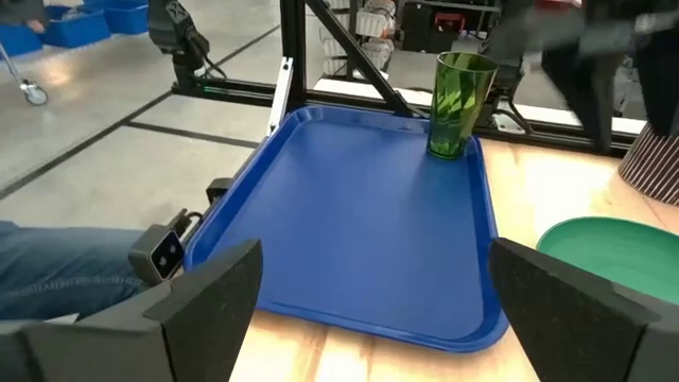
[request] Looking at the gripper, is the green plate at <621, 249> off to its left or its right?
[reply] Right.
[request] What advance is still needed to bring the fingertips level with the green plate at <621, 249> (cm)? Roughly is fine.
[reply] 26 cm.
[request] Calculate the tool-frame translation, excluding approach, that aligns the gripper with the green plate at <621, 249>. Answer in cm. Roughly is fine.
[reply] 32 cm to the right / 15 cm down.
